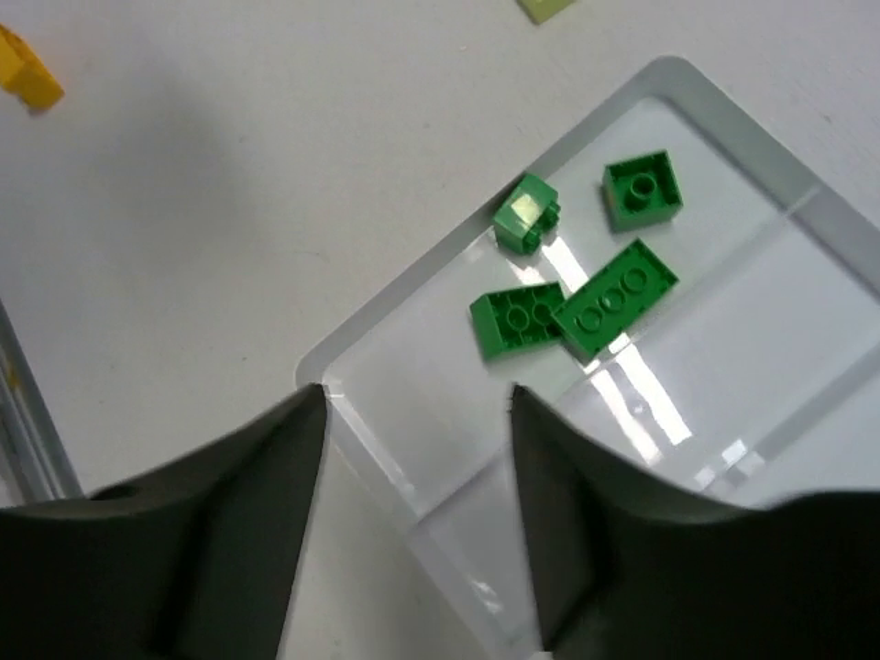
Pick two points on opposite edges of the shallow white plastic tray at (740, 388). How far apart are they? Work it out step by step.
Actual size ≈ 27.8 cm
Edges: (422, 563), (844, 204)
Size in pixels = sqrt((844 - 422)^2 + (563 - 204)^2) = 554 px
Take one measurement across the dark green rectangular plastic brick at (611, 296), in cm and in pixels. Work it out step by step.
Actual size ≈ 3.1 cm
Edges: (594, 277), (634, 322)
Size in pixels = sqrt((634 - 594)^2 + (322 - 277)^2) = 60 px
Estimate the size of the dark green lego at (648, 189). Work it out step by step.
Actual size ≈ 3.5 cm
Edges: (606, 200), (676, 183)
Size in pixels = sqrt((676 - 606)^2 + (200 - 183)^2) = 72 px
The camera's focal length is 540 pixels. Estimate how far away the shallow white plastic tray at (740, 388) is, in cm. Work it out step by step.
Depth = focal length * actual size / size in pixels = 540 * 27.8 / 554 = 27.1 cm
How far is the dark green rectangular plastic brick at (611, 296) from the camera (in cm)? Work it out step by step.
Depth = focal length * actual size / size in pixels = 540 * 3.1 / 60 = 27.9 cm
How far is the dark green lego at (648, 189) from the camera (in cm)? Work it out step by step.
Depth = focal length * actual size / size in pixels = 540 * 3.5 / 72 = 26.2 cm
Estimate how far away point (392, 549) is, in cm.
29.7
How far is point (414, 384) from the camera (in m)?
0.31
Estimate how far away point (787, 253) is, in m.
0.28
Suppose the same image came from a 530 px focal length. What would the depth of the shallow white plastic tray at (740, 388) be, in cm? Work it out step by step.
Depth = focal length * actual size / size in pixels = 530 * 27.8 / 554 = 26.6 cm
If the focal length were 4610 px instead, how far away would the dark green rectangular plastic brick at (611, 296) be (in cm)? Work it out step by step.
Depth = focal length * actual size / size in pixels = 4610 * 3.1 / 60 = 238.2 cm
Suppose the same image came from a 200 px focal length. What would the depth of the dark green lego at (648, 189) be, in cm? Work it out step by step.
Depth = focal length * actual size / size in pixels = 200 * 3.5 / 72 = 9.7 cm
